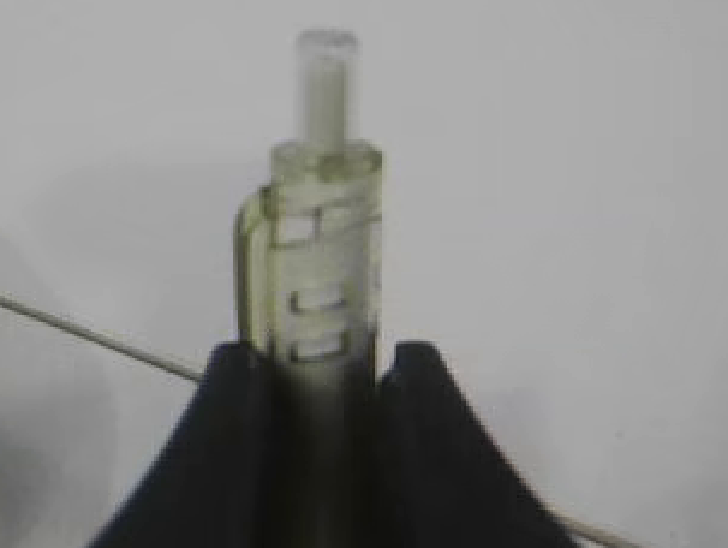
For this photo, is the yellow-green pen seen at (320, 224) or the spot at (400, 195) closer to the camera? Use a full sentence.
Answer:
The yellow-green pen seen at (320, 224) and the spot at (400, 195) differ in depth, and the closer of them is the yellow-green pen seen at (320, 224).
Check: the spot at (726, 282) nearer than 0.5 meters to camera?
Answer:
yep
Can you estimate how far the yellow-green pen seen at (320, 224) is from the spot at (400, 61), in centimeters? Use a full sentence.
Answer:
A straight line from the spot at (400, 61) to the yellow-green pen seen at (320, 224) would be 33.3 centimeters long.
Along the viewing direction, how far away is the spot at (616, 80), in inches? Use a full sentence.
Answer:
In camera coordinates, the spot at (616, 80) has a depth of 17.1 inches.
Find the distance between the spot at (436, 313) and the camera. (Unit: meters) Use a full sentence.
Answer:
The range from the camera to the spot at (436, 313) is 0.371 meters.
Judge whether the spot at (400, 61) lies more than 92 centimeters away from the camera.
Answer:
nope
